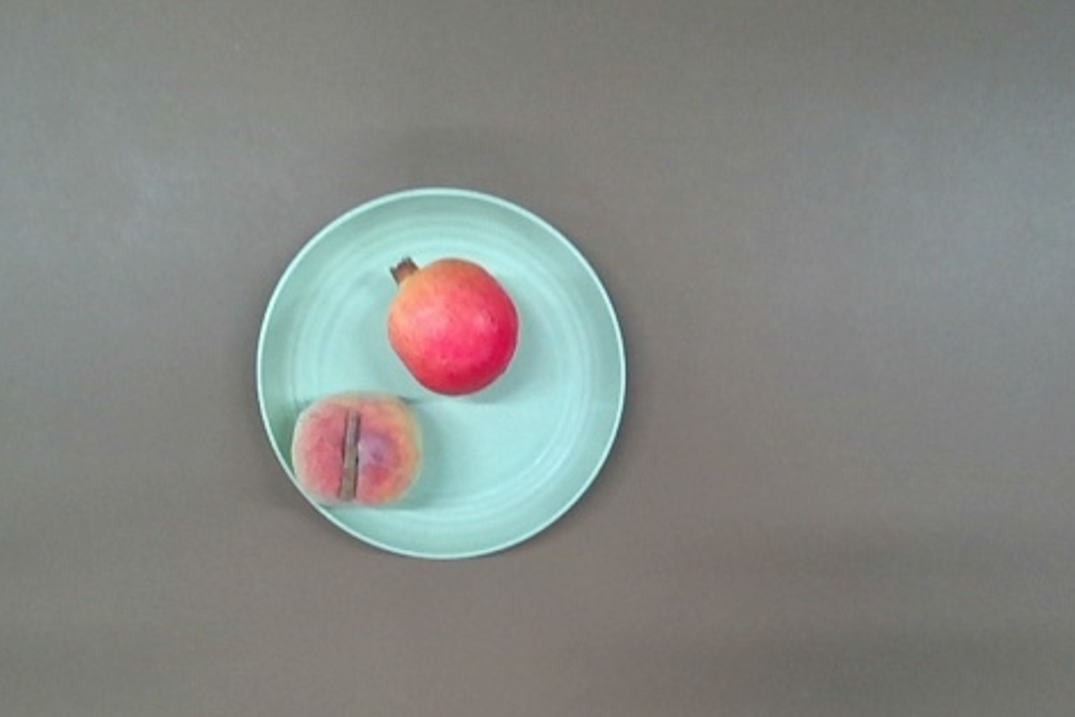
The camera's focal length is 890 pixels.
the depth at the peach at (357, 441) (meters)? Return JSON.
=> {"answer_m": 0.507}
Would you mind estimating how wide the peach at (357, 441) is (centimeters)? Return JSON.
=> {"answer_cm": 7.3}
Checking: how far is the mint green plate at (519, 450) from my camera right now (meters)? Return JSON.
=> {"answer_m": 0.568}
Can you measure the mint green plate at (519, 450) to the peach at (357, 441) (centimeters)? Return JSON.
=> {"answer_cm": 11.1}
